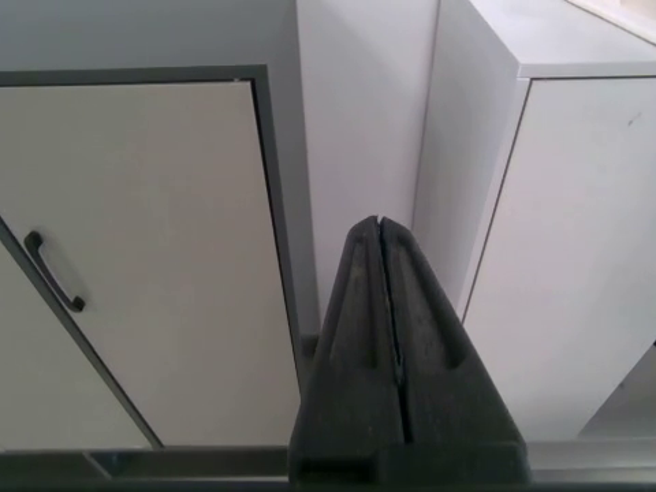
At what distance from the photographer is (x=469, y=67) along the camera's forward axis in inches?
18.41

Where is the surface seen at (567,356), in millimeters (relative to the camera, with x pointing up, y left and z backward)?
(-158, -344, -624)

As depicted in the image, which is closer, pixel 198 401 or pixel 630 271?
pixel 630 271

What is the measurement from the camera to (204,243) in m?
0.45

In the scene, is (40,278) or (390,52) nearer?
(40,278)

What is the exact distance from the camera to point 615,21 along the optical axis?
15.61 inches

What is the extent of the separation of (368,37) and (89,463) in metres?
0.94

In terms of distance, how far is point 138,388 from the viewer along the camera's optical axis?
0.65 m

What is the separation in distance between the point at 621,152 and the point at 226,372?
1.747 feet

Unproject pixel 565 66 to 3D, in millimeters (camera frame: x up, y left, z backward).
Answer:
(134, -177, -326)

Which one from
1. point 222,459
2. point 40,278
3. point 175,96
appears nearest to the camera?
point 175,96

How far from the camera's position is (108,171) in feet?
1.28

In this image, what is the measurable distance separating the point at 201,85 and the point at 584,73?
285 millimetres

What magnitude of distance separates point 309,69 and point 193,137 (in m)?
0.33

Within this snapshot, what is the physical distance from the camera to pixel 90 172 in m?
0.39

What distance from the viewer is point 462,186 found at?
497 mm

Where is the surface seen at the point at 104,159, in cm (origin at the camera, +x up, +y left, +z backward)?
(7.3, 18.8, -38.1)

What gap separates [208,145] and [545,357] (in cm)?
53.7

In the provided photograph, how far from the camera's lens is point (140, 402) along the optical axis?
686mm

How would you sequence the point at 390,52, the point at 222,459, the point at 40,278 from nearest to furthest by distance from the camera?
the point at 40,278 → the point at 390,52 → the point at 222,459

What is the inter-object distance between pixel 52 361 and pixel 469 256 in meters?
0.56

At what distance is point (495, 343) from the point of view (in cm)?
59.3

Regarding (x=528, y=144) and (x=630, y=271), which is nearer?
(x=528, y=144)
